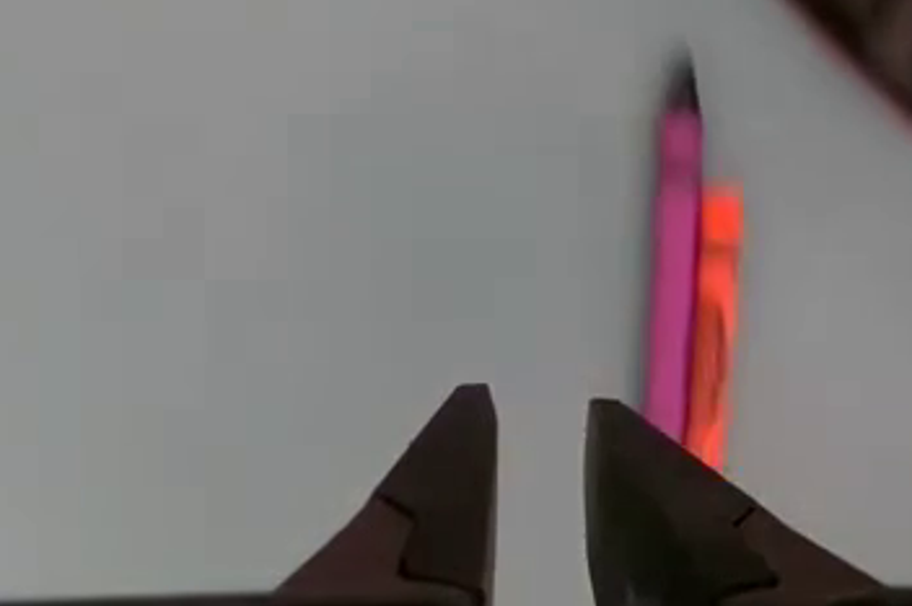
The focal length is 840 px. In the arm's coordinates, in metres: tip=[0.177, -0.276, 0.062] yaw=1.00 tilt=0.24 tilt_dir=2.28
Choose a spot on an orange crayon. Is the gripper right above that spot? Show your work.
Orange crayon: pixel (708, 330)
Spot straight below the gripper: (494, 347)
Gap right in the image ≈ 0.043 m
Gap up in the image ≈ 0.005 m
Image right, in the arm's axes = (cos(yaw), sin(yaw)) = (cos(1.00), sin(1.00)) = (0.540, 0.841)
Image up, in the arm's axes = (-sin(yaw), cos(yaw)) = (-0.841, 0.540)
Move = gap right × image right + gap up × image up = 0.043 × (0.540, 0.841) + 0.005 × (-0.841, 0.540) = (0.019, 0.039) m
Target = tip + move = (0.177, -0.276) + (0.019, 0.039) = (0.196, -0.237) m
Length of the move = √(0.019² + 0.039²) = 0.043 m
Lined up (within 0.02 m)? 0.043 ≥ 0.02, so no
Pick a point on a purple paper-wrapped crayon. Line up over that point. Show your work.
Purple paper-wrapped crayon: pixel (677, 268)
Spot straight below the gripper: (494, 347)
Gap right in the image ≈ 0.036 m
Gap up in the image ≈ 0.017 m
Image right, in the arm's axes = (cos(yaw), sin(yaw)) = (cos(1.00), sin(1.00)) = (0.540, 0.841)
Image up, in the arm's axes = (-sin(yaw), cos(yaw)) = (-0.841, 0.540)
Move = gap right × image right + gap up × image up = 0.036 × (0.540, 0.841) + 0.017 × (-0.841, 0.540) = (0.005, 0.039) m
Target = tip + move = (0.177, -0.276) + (0.005, 0.039) = (0.182, -0.237) m
Length of the move = √(0.005² + 0.039²) = 0.039 m
Lined up already (within 0.02 m)? 0.039 ≥ 0.02, so no
